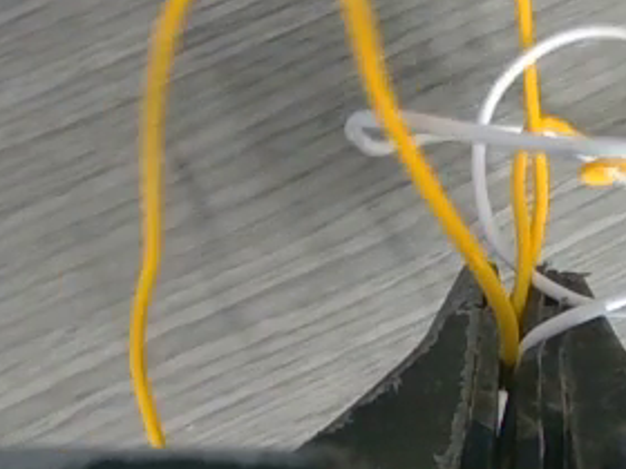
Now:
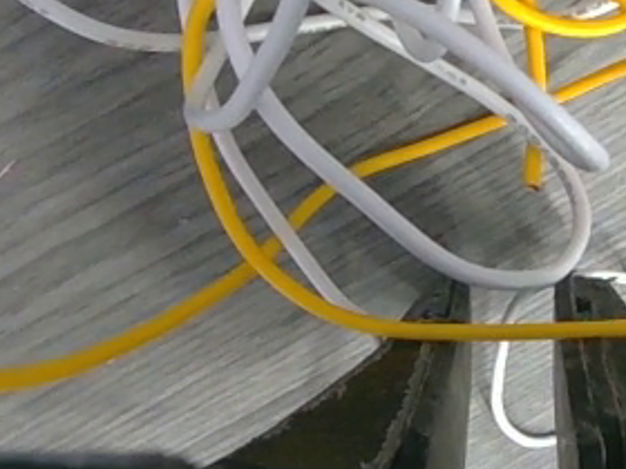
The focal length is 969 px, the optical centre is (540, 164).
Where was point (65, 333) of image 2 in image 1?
[165, 398]
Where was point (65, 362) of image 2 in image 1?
[160, 422]
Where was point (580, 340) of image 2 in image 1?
on the gripper
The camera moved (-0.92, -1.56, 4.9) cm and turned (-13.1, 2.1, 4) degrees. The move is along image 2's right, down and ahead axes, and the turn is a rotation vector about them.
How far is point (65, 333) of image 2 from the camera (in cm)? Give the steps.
Match in image 1: (165, 398)
Lens distortion: small
With the camera's turn undone = (165, 398) rotated by (13.1, -2.1, -4) degrees = (145, 200)
Parallax in y = 200 − 333 = -133 px
Pixels from centre = 200 − 164 = 36 px
Depth = (focal length × move down − pixels from centre × move ahead) ÷ parallax = (969 × (-1.56) − 36 × 4.9) ÷ (-133) = (-1511.64 − 176.4) ÷ (-133) = -1688.04 ÷ (-133) = 12.7 cm
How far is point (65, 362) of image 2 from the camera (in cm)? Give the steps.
Match in image 1: (160, 422)
Lens distortion: small
With the camera's turn undone = (160, 422) rotated by (13.1, -2.1, -4) degrees = (144, 223)
Parallax in y = 223 − 362 = -139 px
Pixels from centre = 223 − 164 = 59 px
Depth = (focal length × move down − pixels from centre × move ahead) ÷ parallax = (969 × (-1.56) − 59 × 4.9) ÷ (-139) = (-1511.64 − 289.1) ÷ (-139) = -1800.74 ÷ (-139) = 13.0 cm
